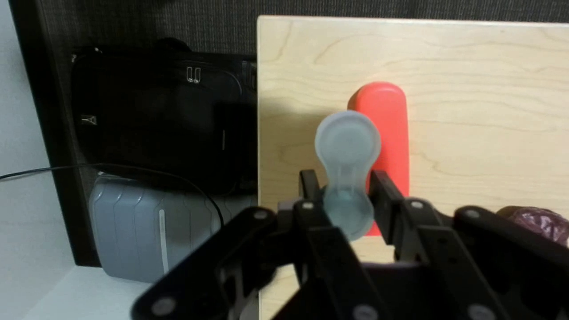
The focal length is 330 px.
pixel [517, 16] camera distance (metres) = 0.908
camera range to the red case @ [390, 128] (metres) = 0.221
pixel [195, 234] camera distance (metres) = 0.928
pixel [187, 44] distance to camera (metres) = 0.982
